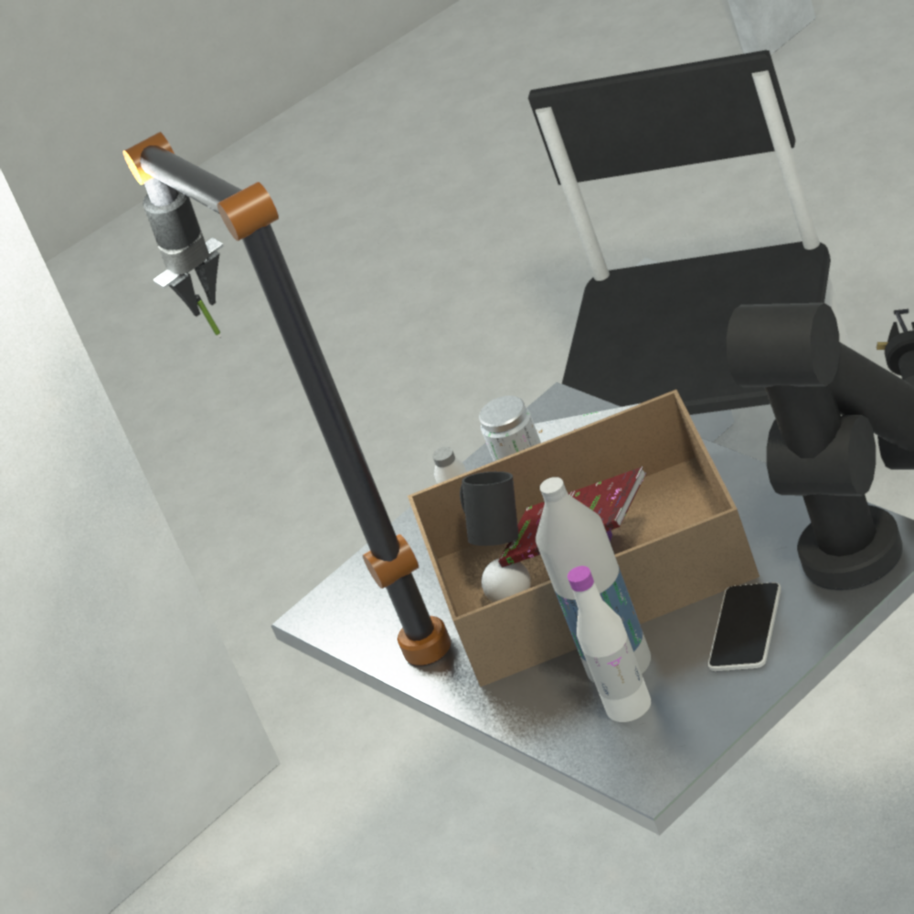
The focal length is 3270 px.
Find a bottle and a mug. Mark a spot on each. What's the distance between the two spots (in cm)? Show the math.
Bottle: pixel (608, 651), depth ~ 413.2 cm
Mug: pixel (489, 508), depth ~ 439.9 cm
Gap in the image plane ~ 23.0 cm
Depth gap = 439.9 - 413.2 = 26.7 cm
Straight-line distance = sqrt(gap in the image plane**2 + depth gap**2) = sqrt(23.0**2 + 26.7**2) = 35.2 cm
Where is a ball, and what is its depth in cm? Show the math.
Pixel: (504, 580)
Edges: (481, 586), (526, 568)
Span in pixels = sqrt((526 - 481)**2 + (586 - 568)**2) = 48 px
True span ~ 6.6 cm
Distance from the camera = focal length * true span / span in pixels = 3270 * 6.6 / 48 = 449.6 cm
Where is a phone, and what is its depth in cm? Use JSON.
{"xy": [745, 626], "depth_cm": 426.4}
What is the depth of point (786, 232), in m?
6.507
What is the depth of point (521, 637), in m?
4.316
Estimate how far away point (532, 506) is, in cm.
450.7
